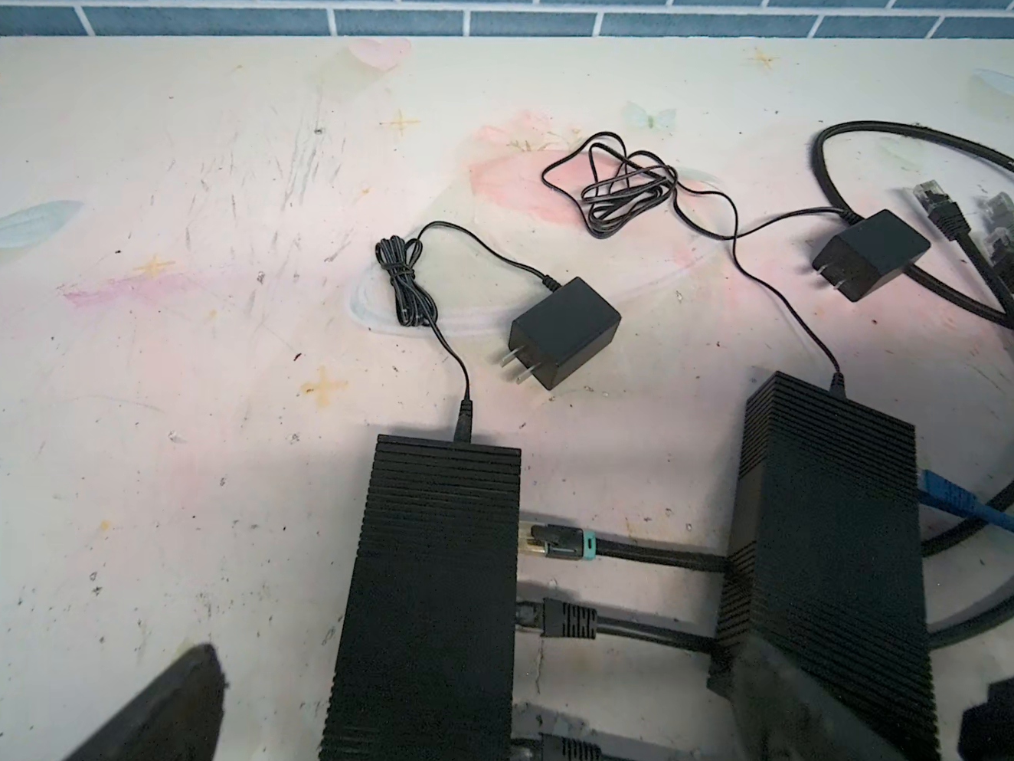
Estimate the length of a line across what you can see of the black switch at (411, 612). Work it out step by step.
Real size ≈ 6.5 cm
Opposite edges: (346, 608), (515, 619)
Size in the image = √((515 − 346)² + (619 − 608)²) = 169 px
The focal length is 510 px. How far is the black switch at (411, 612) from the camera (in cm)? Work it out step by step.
Depth = focal length × real size ÷ size in the image = 510 × 6.5 ÷ 169 = 19.6 cm
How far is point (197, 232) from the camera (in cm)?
32.9
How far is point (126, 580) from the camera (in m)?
0.225
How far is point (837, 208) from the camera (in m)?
0.349
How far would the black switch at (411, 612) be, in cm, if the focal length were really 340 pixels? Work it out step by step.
Depth = focal length × real size ÷ size in the image = 340 × 6.5 ÷ 169 = 13.1 cm
